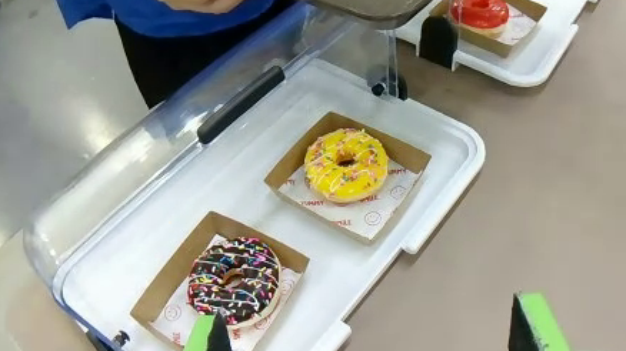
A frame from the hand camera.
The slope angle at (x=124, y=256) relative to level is 2°.
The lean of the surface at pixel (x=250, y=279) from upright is 82°.
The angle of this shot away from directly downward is 38°.
